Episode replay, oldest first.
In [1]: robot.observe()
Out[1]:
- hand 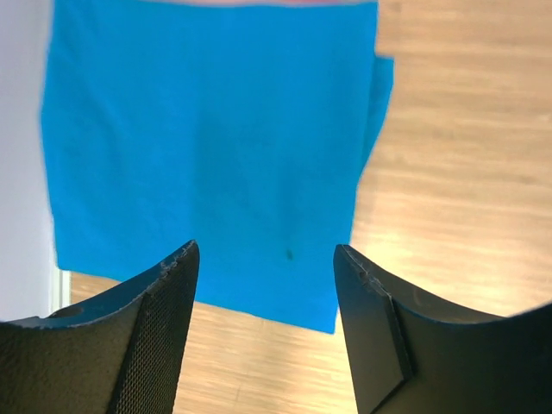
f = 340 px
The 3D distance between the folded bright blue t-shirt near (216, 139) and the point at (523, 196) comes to 22.7cm.
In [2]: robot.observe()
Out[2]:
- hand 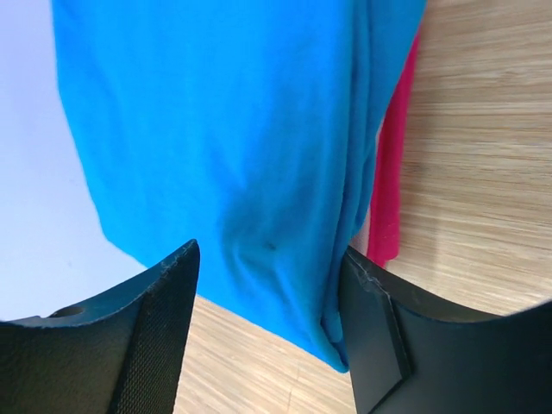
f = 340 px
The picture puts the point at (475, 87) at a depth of 14.5cm.
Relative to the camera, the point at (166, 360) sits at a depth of 10.3cm.
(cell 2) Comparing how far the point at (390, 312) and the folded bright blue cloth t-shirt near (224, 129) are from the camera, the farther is the folded bright blue cloth t-shirt near (224, 129).
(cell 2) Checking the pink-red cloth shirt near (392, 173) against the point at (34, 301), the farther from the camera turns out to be the point at (34, 301).
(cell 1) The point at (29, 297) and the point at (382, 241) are 35.1cm apart.
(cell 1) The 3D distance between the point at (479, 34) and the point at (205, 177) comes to 22.0cm.
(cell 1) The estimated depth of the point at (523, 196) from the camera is 24.9cm.
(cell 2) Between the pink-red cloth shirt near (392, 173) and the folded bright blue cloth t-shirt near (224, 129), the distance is 8.3cm.
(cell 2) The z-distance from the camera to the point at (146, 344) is 8.6cm.
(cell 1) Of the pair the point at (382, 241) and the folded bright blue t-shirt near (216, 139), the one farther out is the point at (382, 241).
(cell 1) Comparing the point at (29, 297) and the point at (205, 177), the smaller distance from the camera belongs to the point at (205, 177).
